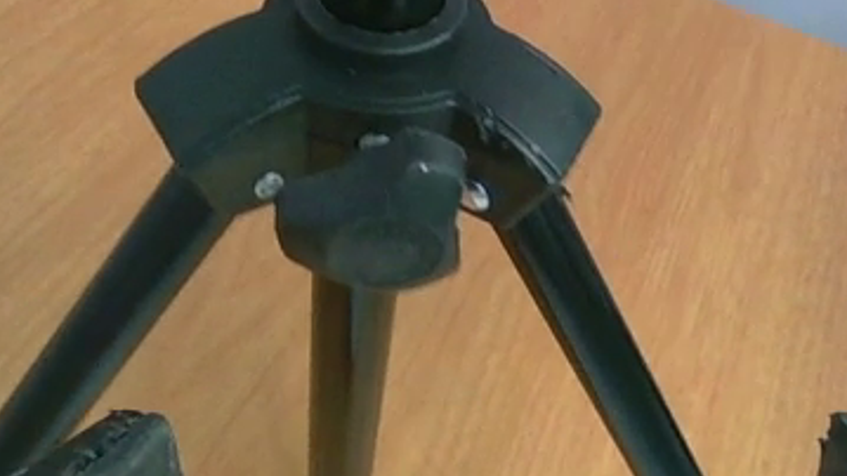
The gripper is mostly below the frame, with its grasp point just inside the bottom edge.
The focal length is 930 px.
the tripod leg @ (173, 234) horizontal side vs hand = left
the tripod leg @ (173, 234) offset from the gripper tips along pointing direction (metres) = 0.05
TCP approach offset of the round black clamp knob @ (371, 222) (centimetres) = 3
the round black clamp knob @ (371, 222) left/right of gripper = left
